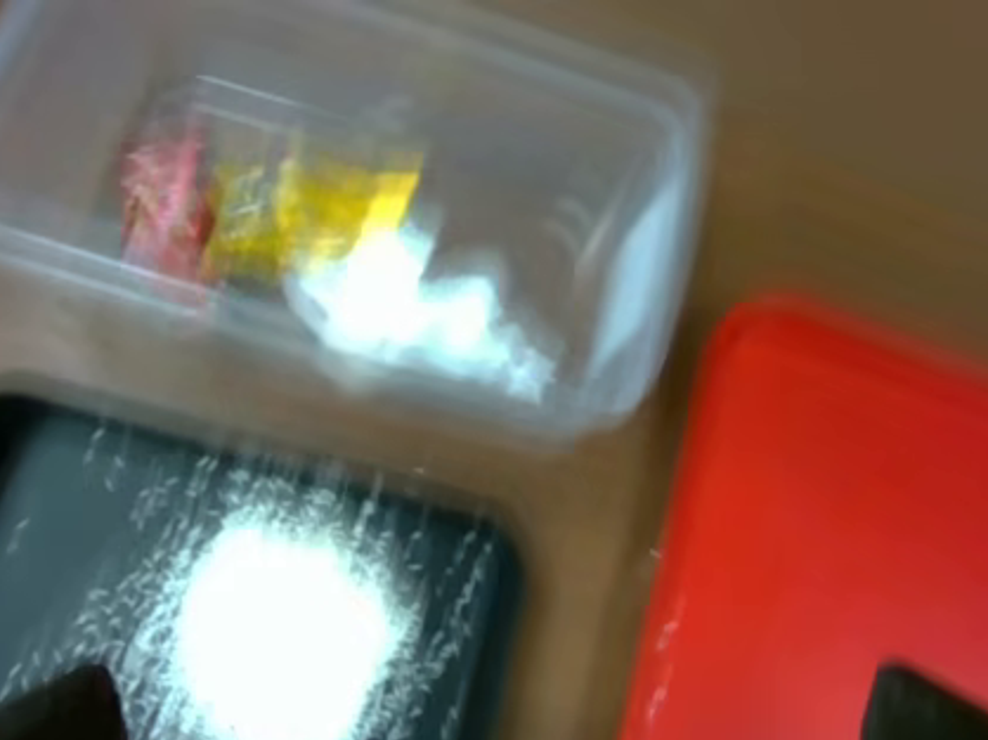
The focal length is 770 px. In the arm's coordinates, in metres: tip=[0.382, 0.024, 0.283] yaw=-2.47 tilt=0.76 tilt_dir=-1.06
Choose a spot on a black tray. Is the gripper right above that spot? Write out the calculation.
Black tray: at (69, 516)
Where the gripper would land: (403, 667)
Gap right in the picture ~ -0.162 m
Gap up in the picture ~ 0.068 m
Picture right, in the arm's axes = (cos(yaw), sin(yaw)) = (cos(-2.47), sin(-2.47)) = (-0.783, -0.622)
Picture up, in the arm's axes = (-sin(yaw), cos(yaw)) = (0.622, -0.783)
Move = gap right * picture right + gap up * picture up = -0.162 * (-0.783, -0.622) + 0.068 * (0.622, -0.783) = (0.169, 0.048) m
New position = tip + move = (0.382, 0.024) + (0.169, 0.048) = (0.551, 0.072) m
Distance to move = sqrt(0.169**2 + 0.048**2) = 0.176 m
Lined up (within 0.02 m)? 0.176 >= 0.02, so no
